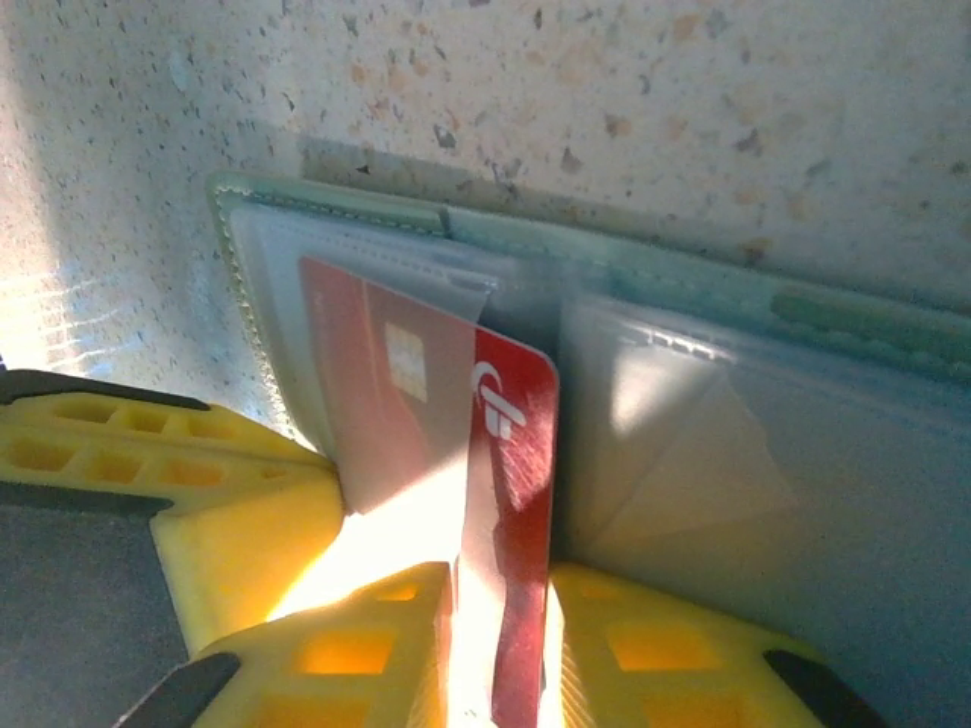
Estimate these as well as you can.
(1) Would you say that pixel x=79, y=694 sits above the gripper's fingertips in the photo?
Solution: no
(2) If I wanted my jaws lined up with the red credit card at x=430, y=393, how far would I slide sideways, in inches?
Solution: left: 0.4
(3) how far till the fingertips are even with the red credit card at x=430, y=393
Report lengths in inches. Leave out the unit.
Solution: 0.4
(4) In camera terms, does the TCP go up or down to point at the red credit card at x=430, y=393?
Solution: up
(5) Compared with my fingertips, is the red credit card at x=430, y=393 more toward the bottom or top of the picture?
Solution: top
